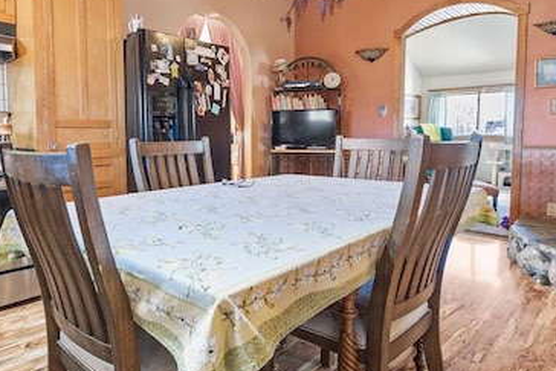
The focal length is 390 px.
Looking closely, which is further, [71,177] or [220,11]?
[220,11]

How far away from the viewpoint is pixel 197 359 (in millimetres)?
677

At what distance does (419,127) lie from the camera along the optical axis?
549cm

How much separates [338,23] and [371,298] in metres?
4.26

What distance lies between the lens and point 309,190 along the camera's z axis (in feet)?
5.89

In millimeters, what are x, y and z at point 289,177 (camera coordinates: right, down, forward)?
(43, -51, 2200)

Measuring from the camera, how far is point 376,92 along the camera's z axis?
459 centimetres

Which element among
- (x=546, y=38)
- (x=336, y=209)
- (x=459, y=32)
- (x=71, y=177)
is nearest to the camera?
(x=71, y=177)

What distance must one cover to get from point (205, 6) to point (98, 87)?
1876mm

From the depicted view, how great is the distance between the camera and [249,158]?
4.69 m

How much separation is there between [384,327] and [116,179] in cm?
212

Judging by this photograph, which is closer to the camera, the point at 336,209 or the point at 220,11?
the point at 336,209

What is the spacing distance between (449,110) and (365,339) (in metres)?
9.13

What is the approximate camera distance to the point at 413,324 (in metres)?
1.35

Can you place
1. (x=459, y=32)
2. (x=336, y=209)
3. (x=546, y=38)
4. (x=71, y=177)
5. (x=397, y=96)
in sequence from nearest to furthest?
(x=71, y=177), (x=336, y=209), (x=546, y=38), (x=397, y=96), (x=459, y=32)

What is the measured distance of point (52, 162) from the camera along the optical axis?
2.37 ft

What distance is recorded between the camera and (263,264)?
82cm

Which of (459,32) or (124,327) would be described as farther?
(459,32)

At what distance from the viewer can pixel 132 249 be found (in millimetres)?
881

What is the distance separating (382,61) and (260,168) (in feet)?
5.96

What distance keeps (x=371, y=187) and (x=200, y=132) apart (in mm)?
1794

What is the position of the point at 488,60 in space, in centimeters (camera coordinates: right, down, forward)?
(393, -246, 819)

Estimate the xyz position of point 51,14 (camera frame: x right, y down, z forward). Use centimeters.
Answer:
(-143, -108, 221)
